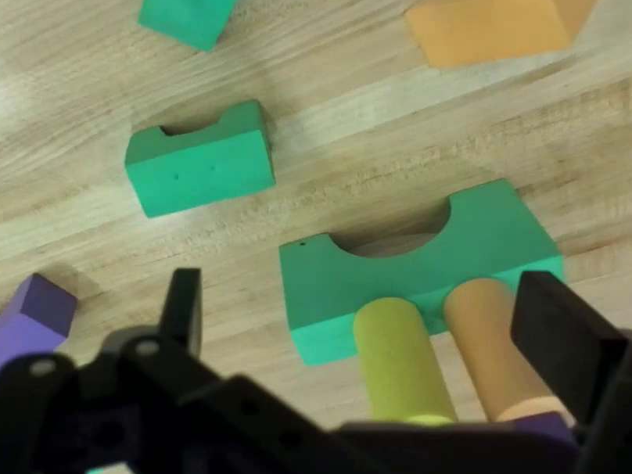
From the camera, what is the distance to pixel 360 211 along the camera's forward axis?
377 millimetres

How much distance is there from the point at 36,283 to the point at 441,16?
0.961 feet

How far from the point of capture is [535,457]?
9.4 centimetres

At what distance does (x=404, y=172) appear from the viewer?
0.363 meters

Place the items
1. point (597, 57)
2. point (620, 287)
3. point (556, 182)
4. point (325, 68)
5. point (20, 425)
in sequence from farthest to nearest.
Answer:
1. point (620, 287)
2. point (556, 182)
3. point (597, 57)
4. point (325, 68)
5. point (20, 425)

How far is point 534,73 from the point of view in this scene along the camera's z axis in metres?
0.335

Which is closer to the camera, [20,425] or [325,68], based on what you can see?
[20,425]

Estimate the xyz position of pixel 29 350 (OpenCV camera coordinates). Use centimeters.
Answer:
(-18.8, 7.5, 36.0)

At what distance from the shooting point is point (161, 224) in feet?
1.183

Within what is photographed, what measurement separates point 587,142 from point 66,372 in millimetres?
352

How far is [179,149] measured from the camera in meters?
0.293

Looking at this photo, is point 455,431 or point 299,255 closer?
point 455,431

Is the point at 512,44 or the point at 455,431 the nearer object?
the point at 455,431

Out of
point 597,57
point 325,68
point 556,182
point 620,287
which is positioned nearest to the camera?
point 325,68

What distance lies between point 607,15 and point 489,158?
9.5 centimetres

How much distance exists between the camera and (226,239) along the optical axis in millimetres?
375

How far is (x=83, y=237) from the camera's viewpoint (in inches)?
14.06

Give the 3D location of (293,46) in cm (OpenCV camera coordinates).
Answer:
(-1.2, -10.1, 30.2)

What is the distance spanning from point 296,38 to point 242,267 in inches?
6.29

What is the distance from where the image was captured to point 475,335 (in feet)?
0.979

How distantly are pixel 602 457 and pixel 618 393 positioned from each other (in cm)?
2.0

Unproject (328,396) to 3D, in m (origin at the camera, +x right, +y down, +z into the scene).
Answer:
(0.009, 0.137, 0.501)

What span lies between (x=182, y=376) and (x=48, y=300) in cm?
30.0
